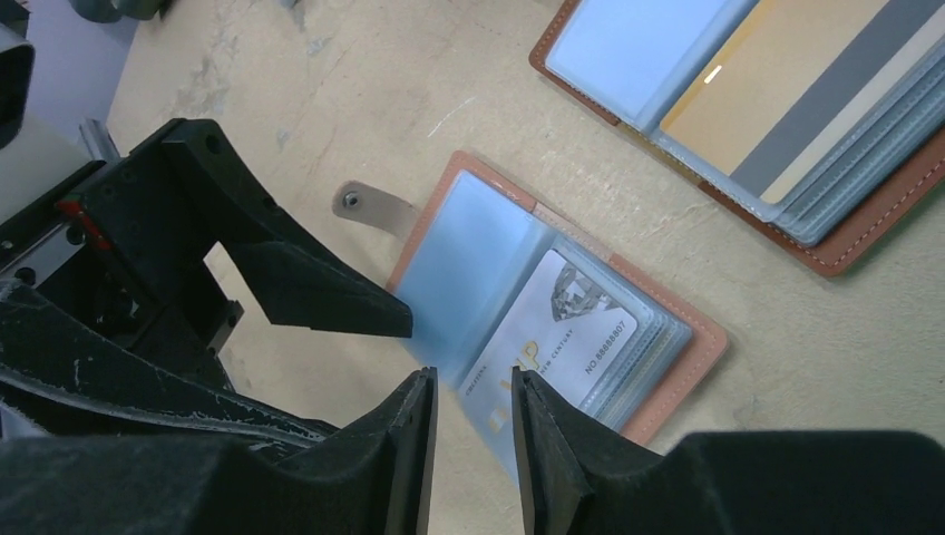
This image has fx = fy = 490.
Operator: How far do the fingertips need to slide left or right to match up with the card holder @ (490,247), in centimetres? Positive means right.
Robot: +0.7
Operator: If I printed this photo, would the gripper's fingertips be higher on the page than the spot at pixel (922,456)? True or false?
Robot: True
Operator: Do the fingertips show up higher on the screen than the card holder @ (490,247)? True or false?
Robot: False
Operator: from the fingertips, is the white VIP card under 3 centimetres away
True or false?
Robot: False
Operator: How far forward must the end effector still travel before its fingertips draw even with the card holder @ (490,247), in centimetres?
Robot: 8.7
